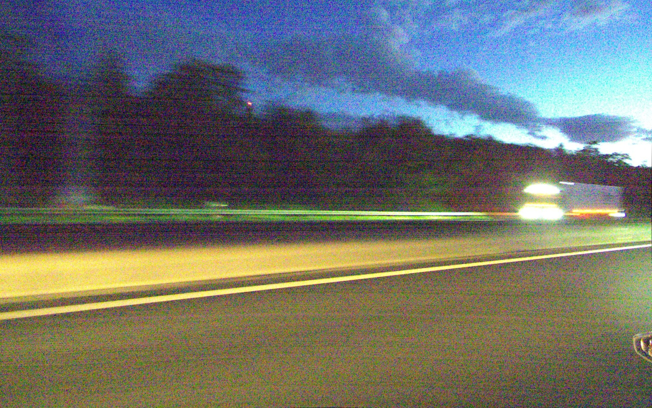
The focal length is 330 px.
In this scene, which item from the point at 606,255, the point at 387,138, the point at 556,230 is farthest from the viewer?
the point at 387,138

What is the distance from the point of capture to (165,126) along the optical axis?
2902 cm

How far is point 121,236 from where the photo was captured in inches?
234

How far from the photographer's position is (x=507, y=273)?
7.60 metres

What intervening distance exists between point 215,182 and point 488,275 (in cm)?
2562

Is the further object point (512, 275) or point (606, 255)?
point (606, 255)

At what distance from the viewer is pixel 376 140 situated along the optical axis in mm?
41777

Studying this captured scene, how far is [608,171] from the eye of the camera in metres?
67.4

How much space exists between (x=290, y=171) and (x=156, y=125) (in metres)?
12.1

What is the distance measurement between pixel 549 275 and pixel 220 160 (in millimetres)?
26131

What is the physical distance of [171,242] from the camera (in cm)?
627

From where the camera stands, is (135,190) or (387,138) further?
(387,138)

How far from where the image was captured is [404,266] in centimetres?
806

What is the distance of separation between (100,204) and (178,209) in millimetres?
5171

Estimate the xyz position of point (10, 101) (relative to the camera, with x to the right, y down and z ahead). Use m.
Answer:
(-24.44, -7.72, 25.67)

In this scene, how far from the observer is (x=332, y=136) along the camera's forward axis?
3398 centimetres

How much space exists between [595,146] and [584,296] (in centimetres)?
9421

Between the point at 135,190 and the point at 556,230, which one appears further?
the point at 135,190

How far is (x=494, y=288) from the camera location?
20.1 ft

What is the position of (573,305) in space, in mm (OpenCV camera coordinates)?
(3779, 1464, 5163)

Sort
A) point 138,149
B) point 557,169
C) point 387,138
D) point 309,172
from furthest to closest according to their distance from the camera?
point 557,169
point 387,138
point 309,172
point 138,149

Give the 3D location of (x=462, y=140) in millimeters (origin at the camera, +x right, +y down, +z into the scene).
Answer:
(24077, -11422, 60080)

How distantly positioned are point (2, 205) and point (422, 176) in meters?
37.8
